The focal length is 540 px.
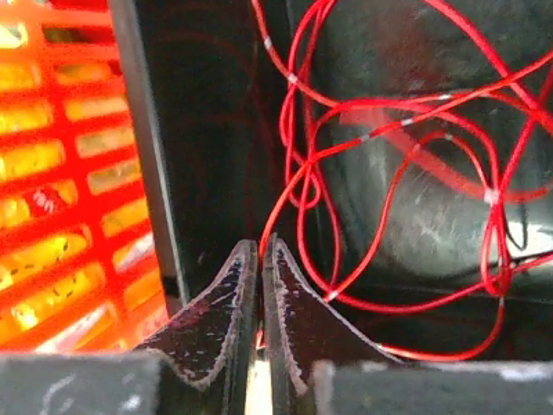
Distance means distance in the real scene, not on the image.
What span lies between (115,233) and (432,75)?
0.126 metres

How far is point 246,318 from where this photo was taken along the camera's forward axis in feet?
0.304

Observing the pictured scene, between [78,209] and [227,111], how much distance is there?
6.6 cm

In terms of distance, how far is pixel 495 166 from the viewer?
170mm

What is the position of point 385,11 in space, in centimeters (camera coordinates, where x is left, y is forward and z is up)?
(-3.6, 17.4, 6.4)

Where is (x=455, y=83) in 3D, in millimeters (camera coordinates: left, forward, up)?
(-57, 169, 39)

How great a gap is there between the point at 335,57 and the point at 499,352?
0.110 metres

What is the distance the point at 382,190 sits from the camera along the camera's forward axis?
0.195 meters

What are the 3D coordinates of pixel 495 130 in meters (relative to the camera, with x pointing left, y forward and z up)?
(-0.068, 0.167, 0.024)

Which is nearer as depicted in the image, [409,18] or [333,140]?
[409,18]

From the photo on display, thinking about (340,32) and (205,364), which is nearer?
(205,364)

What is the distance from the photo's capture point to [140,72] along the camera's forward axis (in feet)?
0.464

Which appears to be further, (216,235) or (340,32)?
(340,32)

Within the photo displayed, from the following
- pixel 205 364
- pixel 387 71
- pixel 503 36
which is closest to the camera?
pixel 205 364

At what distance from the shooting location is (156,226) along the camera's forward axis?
154mm

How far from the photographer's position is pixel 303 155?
0.203m

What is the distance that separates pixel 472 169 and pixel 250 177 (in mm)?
72

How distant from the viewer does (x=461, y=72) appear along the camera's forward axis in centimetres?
16.7

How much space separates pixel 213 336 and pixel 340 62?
130mm

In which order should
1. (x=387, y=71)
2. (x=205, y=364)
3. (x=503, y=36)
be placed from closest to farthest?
(x=205, y=364) < (x=503, y=36) < (x=387, y=71)

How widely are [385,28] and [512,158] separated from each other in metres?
0.058

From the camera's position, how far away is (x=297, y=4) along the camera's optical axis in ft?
0.618

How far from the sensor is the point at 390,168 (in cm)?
19.0
